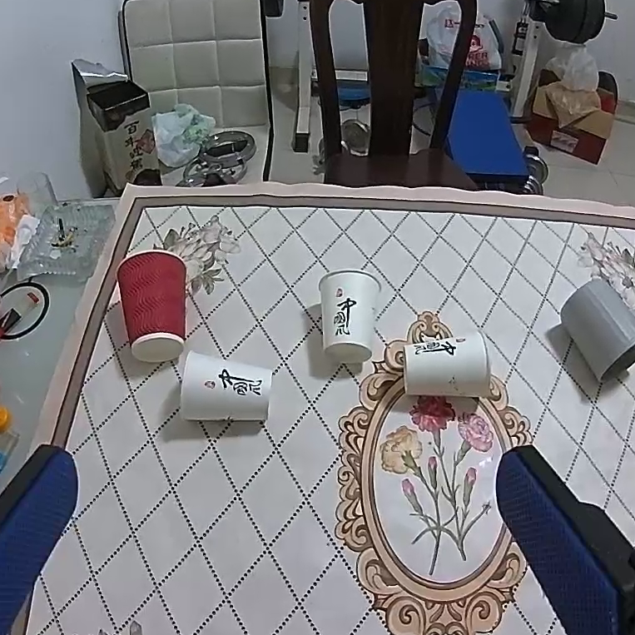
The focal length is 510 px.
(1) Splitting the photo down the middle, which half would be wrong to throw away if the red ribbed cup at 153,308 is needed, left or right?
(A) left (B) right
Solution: A
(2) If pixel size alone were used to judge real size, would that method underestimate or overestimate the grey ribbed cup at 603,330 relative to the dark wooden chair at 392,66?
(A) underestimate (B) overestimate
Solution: B
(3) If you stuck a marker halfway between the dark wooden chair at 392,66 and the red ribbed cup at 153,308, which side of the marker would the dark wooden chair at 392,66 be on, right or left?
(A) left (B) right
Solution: B
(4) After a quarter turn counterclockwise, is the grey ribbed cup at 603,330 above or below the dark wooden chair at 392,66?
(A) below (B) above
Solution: B
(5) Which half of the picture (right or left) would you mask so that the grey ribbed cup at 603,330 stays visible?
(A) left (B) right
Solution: A
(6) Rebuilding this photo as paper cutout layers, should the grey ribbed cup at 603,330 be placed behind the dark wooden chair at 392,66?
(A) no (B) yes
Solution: A
